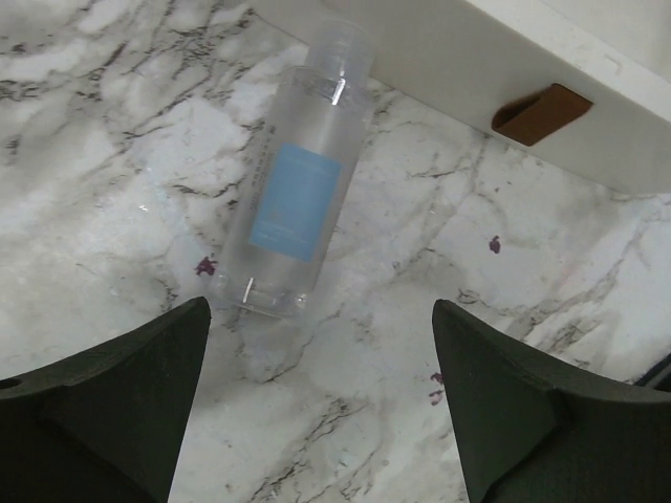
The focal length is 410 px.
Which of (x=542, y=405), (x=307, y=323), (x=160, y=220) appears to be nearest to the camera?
(x=542, y=405)

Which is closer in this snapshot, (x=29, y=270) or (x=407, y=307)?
(x=29, y=270)

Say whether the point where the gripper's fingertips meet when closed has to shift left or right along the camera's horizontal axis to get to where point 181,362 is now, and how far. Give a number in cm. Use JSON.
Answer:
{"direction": "left", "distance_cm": 4.1}

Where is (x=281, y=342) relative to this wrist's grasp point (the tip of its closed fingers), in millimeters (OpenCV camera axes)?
(-21, 22, 48)

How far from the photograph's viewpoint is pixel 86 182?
6.53 inches

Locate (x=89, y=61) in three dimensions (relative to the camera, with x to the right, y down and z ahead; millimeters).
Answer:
(-100, -78, 162)

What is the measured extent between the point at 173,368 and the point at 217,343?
0.071m

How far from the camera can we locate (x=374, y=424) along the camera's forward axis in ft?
0.709

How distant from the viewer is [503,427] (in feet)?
0.288

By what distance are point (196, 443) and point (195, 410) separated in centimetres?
1.6

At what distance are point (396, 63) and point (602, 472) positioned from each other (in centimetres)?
16.8

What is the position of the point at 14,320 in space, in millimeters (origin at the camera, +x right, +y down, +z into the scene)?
(-130, 25, 163)

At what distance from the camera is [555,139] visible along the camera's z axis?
20.2 centimetres

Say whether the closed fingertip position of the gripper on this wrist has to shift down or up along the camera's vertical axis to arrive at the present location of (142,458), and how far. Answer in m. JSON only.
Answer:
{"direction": "down", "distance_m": 0.030}

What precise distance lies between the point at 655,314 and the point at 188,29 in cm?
32.3

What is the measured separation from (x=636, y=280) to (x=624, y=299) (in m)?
0.016

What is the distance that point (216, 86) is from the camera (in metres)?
0.177

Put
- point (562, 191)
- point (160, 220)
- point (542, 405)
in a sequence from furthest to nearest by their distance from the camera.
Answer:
point (562, 191), point (160, 220), point (542, 405)

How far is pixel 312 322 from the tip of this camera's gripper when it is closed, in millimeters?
53

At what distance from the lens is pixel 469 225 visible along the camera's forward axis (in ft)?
0.728

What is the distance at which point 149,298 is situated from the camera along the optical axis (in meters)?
0.177

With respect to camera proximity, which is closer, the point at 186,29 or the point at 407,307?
the point at 186,29

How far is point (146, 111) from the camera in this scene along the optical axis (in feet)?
0.558

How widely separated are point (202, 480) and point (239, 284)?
0.100 metres

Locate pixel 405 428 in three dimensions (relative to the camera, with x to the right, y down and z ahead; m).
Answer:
(0.036, 0.093, 0.222)

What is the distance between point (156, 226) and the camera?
17.5 centimetres
